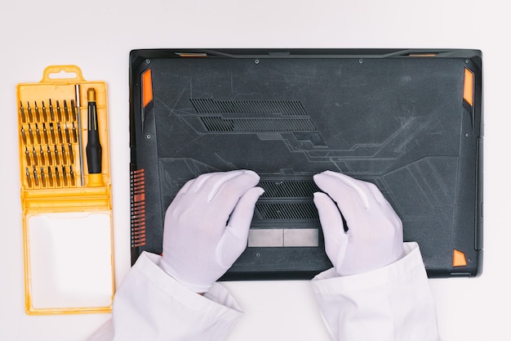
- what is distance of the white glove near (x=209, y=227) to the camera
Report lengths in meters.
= 0.784
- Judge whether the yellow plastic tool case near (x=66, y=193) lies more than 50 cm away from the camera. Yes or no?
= yes
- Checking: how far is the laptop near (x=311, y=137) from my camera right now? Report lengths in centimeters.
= 84.7
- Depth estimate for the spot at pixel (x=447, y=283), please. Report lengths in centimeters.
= 87.2
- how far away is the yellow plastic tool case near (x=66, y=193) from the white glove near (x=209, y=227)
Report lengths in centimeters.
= 18.2
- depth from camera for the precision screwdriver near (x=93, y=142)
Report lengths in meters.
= 0.846
